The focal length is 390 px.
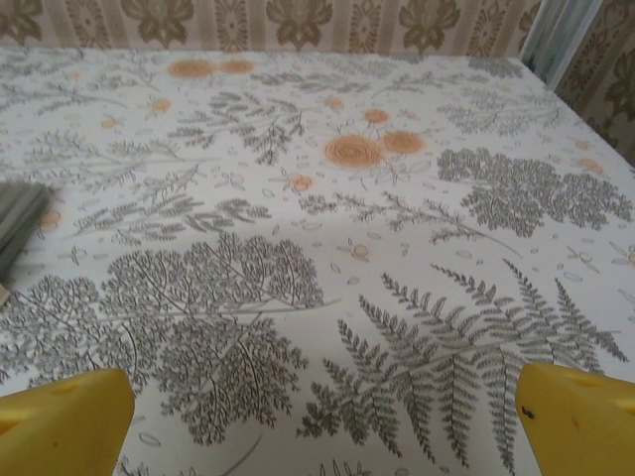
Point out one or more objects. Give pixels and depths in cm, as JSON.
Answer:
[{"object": "brush", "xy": [18, 223], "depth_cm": 20.3}]

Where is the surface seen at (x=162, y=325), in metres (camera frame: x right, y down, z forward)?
(-0.072, 0.040, 0.176)

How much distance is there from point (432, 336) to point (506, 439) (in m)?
0.050

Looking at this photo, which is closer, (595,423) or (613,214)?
(595,423)

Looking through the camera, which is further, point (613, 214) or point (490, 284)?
point (613, 214)

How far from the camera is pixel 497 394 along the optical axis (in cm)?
16.5

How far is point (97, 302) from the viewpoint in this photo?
0.182 metres

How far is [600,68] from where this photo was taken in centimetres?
39.3

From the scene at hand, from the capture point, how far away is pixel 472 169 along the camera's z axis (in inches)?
10.81

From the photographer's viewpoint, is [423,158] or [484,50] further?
[484,50]

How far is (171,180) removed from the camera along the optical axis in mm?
244

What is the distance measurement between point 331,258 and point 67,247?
0.140 metres

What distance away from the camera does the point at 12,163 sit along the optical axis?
24.5 cm

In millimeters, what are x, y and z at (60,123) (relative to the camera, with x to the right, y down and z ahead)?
(-189, -83, 277)

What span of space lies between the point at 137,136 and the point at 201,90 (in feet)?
0.254

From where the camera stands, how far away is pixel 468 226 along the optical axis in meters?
0.234

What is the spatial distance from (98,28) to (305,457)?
0.442 meters

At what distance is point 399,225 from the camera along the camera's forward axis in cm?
23.1
